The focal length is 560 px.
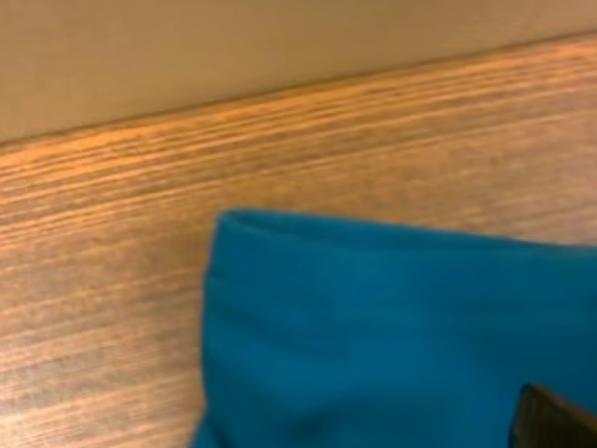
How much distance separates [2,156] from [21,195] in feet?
0.061

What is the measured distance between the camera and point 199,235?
196 mm

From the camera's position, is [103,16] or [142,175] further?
[142,175]

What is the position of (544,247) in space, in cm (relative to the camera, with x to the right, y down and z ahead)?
(8.6, 0.8, 20.3)

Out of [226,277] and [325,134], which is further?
[325,134]

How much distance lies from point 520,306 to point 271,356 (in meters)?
0.086

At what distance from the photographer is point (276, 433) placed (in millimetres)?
175

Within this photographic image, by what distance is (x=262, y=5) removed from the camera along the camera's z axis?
0.171m

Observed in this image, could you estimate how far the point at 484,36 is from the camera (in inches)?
8.79

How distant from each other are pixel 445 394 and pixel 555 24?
0.152 meters

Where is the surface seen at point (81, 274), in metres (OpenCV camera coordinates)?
(-0.076, 0.018, 0.188)

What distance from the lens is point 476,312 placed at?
0.194 m

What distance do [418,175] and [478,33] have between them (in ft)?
0.201

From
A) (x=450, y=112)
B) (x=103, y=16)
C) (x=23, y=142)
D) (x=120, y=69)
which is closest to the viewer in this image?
(x=103, y=16)

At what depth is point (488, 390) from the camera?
18.6 centimetres

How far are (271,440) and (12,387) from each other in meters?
0.085

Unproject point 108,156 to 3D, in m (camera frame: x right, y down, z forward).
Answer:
(-0.072, -0.025, 0.203)

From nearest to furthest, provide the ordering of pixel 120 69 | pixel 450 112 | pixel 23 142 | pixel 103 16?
pixel 103 16
pixel 120 69
pixel 23 142
pixel 450 112

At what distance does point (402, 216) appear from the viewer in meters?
0.205

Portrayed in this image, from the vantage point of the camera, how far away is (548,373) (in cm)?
19.0

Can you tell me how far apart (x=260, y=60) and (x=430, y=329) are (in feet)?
0.360

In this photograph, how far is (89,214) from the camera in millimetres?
195
